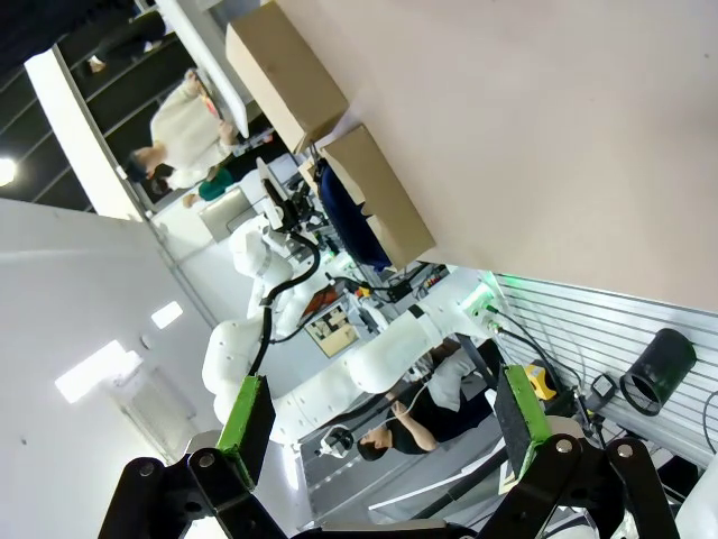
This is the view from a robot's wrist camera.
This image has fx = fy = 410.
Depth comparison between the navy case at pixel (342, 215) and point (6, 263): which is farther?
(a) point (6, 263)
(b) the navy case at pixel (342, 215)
a
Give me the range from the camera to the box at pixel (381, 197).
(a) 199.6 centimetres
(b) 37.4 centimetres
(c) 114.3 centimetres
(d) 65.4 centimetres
d
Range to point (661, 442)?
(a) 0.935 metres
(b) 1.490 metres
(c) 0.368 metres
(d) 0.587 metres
d
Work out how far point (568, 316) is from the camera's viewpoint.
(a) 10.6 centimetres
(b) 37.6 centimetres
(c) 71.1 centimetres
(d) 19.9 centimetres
c
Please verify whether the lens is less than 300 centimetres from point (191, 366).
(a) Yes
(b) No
b
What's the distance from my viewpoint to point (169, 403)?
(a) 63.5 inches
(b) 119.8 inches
b
